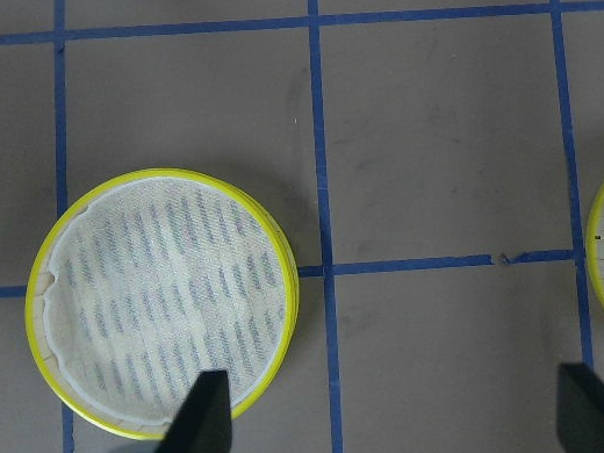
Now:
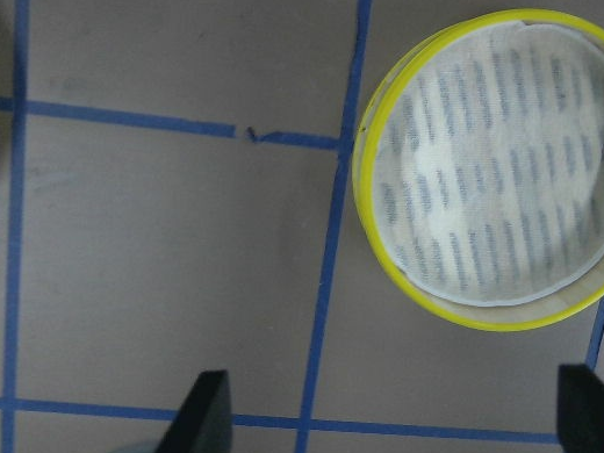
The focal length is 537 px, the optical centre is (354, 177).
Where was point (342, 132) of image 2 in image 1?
[574, 244]
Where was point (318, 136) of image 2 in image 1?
[557, 250]
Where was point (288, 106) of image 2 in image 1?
[529, 230]
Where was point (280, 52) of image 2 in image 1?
[515, 191]
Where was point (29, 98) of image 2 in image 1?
[334, 262]
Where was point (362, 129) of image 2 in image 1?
[597, 237]
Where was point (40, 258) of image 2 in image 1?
[354, 393]
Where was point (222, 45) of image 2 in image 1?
[471, 195]
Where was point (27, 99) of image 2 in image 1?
[333, 263]
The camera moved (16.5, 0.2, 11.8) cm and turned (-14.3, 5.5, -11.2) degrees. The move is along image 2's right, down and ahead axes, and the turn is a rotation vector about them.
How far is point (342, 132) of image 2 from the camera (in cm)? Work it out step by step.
In image 1: (574, 244)
Lens distortion: small
Without the rotation = (574, 244) rotated by (14.3, -5.5, 11.2) degrees = (511, 145)
Shift in x = 511 - 342 = 169 px
Pixels from centre = 511 - 354 = 157 px
Depth = (focal length * move right - pixels from centre * move ahead) / shift = (537 * 16.5 - 157 * 11.8) / 169 = (8860.5 - 1852.6) / 169 = 7007.9 / 169 = 41.5 cm
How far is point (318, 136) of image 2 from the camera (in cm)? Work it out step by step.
In image 1: (557, 250)
Lens distortion: small
Without the rotation = (557, 250) rotated by (14.3, -5.5, 11.2) degrees = (494, 148)
Shift in x = 494 - 318 = 176 px
Pixels from centre = 494 - 354 = 140 px
Depth = (focal length * move right - pixels from centre * move ahead) / shift = (537 * 16.5 - 140 * 11.8) / 176 = (8860.5 - 1652) / 176 = 7208.5 / 176 = 41.0 cm
